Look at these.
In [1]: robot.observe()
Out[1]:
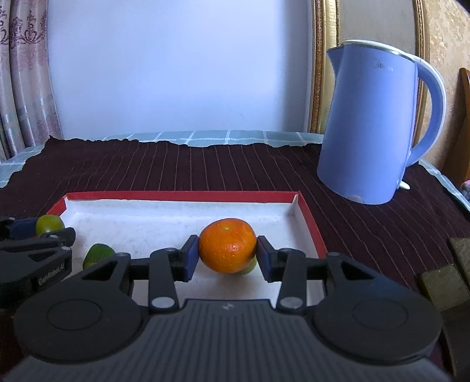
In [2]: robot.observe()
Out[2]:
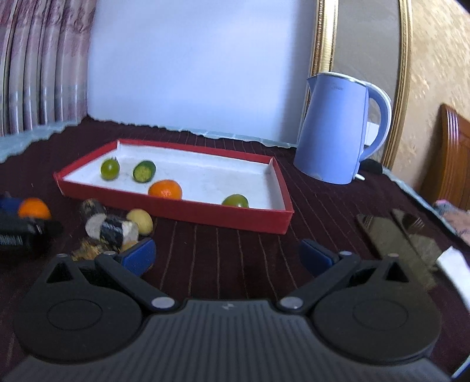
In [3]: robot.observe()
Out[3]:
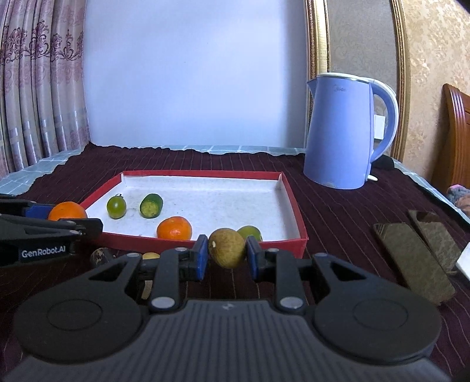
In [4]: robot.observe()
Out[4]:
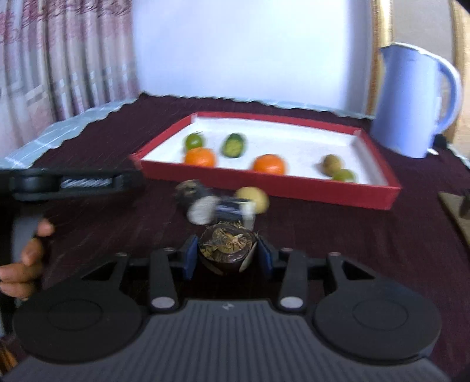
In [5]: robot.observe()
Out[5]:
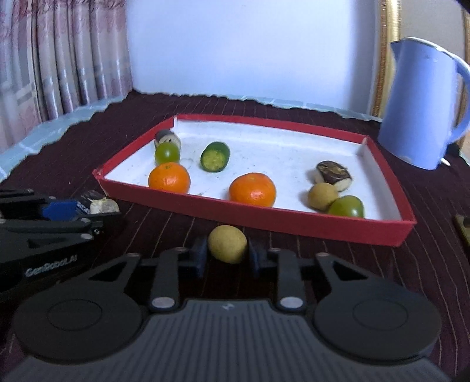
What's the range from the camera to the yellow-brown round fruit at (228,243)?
roughly 12.9 centimeters
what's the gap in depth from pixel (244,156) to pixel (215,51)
roughly 53.4 centimeters
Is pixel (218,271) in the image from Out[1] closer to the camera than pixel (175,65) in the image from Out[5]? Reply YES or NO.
YES
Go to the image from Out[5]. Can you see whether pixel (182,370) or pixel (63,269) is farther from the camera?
pixel (63,269)
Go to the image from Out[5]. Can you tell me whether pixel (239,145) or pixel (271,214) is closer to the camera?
pixel (271,214)
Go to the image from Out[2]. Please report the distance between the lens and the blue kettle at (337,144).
roughly 41.2 centimeters
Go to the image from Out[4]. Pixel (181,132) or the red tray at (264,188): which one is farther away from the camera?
pixel (181,132)
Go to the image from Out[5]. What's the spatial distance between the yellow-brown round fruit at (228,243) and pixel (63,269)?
roughly 9.9 centimeters
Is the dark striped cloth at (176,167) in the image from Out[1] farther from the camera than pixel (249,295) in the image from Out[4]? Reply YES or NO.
YES
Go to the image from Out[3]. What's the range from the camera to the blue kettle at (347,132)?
roughly 37.7 centimeters
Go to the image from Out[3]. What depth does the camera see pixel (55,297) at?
roughly 4.6 centimeters
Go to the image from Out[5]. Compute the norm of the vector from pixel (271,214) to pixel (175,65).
roughly 103.5 centimeters
